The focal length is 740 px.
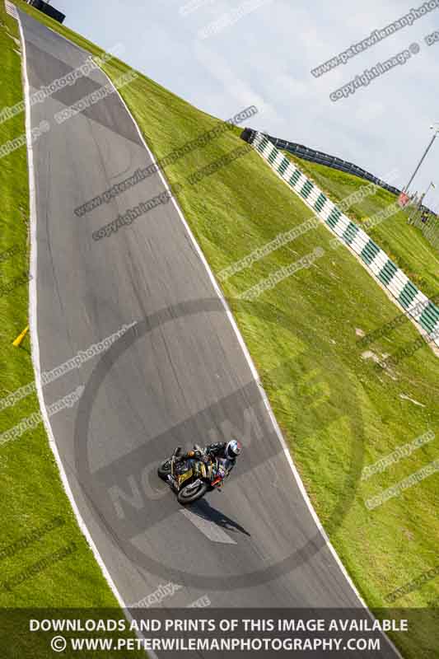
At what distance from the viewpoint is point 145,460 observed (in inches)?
610

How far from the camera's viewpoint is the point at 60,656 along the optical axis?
1010cm

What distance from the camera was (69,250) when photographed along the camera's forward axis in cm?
2236

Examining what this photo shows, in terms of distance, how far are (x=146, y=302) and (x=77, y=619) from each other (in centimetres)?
1242

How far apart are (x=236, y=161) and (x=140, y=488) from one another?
36148 millimetres

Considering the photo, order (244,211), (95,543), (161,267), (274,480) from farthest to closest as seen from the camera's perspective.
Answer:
(244,211)
(161,267)
(274,480)
(95,543)

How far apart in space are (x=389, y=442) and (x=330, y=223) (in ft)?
74.5

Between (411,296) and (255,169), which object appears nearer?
(411,296)

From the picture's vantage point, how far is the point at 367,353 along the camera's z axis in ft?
98.8

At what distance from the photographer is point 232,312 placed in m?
25.8

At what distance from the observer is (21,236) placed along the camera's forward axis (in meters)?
21.2

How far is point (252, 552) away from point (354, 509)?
5.60m

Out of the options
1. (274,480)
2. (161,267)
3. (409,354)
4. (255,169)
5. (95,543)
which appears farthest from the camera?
(255,169)

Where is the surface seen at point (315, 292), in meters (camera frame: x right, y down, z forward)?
(4.28, -1.68, 33.16)

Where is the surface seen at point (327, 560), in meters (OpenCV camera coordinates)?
(2.45, 5.24, 16.80)

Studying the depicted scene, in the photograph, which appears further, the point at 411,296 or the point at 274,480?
the point at 411,296

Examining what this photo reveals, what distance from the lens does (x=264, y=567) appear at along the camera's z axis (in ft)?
49.0

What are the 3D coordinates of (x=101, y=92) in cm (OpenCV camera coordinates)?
(-694, -1396, 4369)

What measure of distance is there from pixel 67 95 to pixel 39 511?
100 ft

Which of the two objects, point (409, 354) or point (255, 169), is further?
point (255, 169)

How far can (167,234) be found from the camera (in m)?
28.8

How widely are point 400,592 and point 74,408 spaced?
8.99 meters

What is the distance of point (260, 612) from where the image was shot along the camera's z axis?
1352cm
